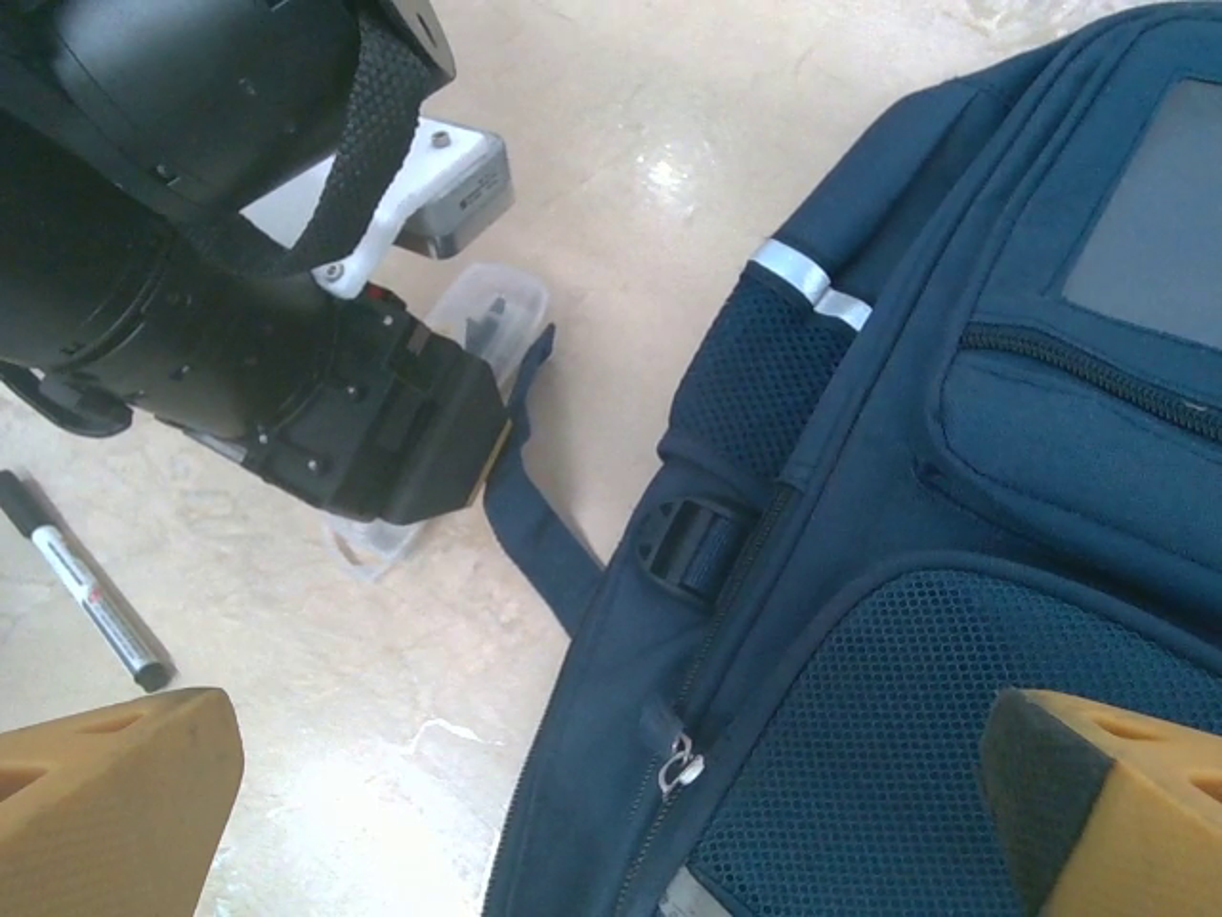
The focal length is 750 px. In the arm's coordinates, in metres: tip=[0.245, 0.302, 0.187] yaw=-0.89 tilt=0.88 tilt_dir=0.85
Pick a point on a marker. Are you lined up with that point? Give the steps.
Marker: at (86, 583)
Going straight down, the gripper lands at: (687, 743)
Gap right in the image ~ -0.263 m
Gap up in the image ~ 0.065 m
Image right, in the arm's axes = (cos(yaw), sin(yaw)) = (cos(-0.89), sin(-0.89)) = (0.629, -0.777)
Image up, in the arm's axes = (-sin(yaw), cos(yaw)) = (0.777, 0.629)
Move = gap right * image right + gap up * image up = -0.263 * (0.629, -0.777) + 0.065 * (0.777, 0.629) = (-0.115, 0.245) m
Target = tip + move = (0.245, 0.302) + (-0.115, 0.245) = (0.130, 0.547) m
Distance to move = sqrt((-0.115)**2 + 0.245**2) = 0.271 m
Lined up (within 0.02 m)? 0.271 >= 0.02, so no
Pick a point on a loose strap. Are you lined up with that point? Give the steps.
Loose strap: at (545, 537)
Going straight down, the gripper lands at: (687, 743)
Gap right in the image ~ -0.061 m
Gap up in the image ~ 0.075 m
Image right, in the arm's axes = (cos(yaw), sin(yaw)) = (cos(-0.89), sin(-0.89)) = (0.629, -0.777)
Image up, in the arm's axes = (-sin(yaw), cos(yaw)) = (0.777, 0.629)
Move = gap right * image right + gap up * image up = -0.061 * (0.629, -0.777) + 0.075 * (0.777, 0.629) = (0.020, 0.095) m
Target = tip + move = (0.245, 0.302) + (0.020, 0.095) = (0.265, 0.397) m
Distance to move = sqrt(0.020**2 + 0.095**2) = 0.097 m
Lined up (within 0.02 m)? 0.097 >= 0.02, so no
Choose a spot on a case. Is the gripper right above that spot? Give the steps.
Case: at (491, 312)
Going straight down, the gripper lands at: (687, 743)
Gap right in the image ~ -0.087 m
Gap up in the image ~ 0.176 m
Image right, in the arm's axes = (cos(yaw), sin(yaw)) = (cos(-0.89), sin(-0.89)) = (0.629, -0.777)
Image up, in the arm's axes = (-sin(yaw), cos(yaw)) = (0.777, 0.629)
Move = gap right * image right + gap up * image up = -0.087 * (0.629, -0.777) + 0.176 * (0.777, 0.629) = (0.082, 0.178) m
Target = tip + move = (0.245, 0.302) + (0.082, 0.178) = (0.327, 0.480) m
Distance to move = sqrt(0.082**2 + 0.178**2) = 0.196 m
Lined up (within 0.02 m)? 0.196 >= 0.02, so no
